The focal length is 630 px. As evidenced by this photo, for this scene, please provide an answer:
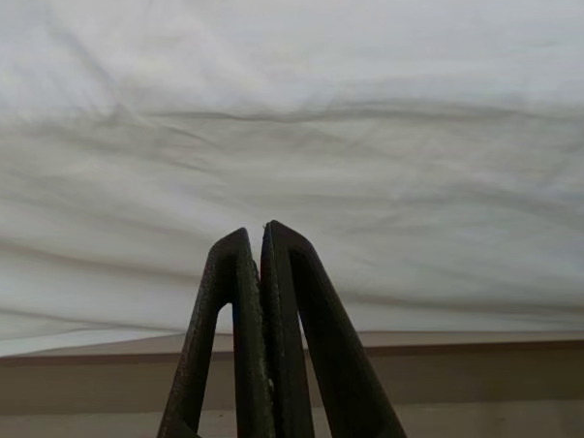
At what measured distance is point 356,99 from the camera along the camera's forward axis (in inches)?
15.40

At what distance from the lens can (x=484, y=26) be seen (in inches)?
16.02

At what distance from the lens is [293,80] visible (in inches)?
15.19

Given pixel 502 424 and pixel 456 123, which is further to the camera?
pixel 502 424

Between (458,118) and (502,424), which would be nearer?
(458,118)

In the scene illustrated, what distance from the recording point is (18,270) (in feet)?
1.453

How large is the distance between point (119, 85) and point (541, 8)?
258 mm

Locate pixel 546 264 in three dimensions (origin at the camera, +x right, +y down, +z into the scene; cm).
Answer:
(17.5, 3.3, 47.0)

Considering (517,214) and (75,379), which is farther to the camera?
(75,379)

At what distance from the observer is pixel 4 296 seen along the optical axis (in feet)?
1.495

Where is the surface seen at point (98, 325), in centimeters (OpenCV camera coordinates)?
(-15.5, 8.4, 48.7)

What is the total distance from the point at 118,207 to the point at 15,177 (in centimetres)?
6.8

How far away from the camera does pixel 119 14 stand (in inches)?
15.12

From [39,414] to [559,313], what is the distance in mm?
619

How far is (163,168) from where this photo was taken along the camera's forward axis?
0.397 metres

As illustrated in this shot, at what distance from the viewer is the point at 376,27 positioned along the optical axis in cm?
39.8

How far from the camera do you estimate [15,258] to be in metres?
0.435

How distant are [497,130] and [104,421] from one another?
60.4 centimetres

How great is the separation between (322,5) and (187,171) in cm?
12.9

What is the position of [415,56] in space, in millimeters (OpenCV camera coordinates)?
(70, -94, 396)

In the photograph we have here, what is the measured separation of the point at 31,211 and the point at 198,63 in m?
0.147
